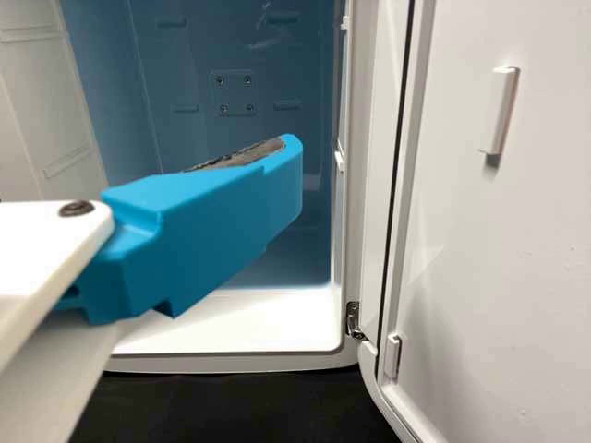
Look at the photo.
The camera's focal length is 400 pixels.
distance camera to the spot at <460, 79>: 18.2 cm.
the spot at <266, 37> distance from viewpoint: 41.9 cm.
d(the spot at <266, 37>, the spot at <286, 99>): 6.6 cm.
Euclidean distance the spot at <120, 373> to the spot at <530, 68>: 38.1 cm.
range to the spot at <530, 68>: 15.2 cm.
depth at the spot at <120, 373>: 36.9 cm.
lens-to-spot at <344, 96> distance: 25.7 cm.
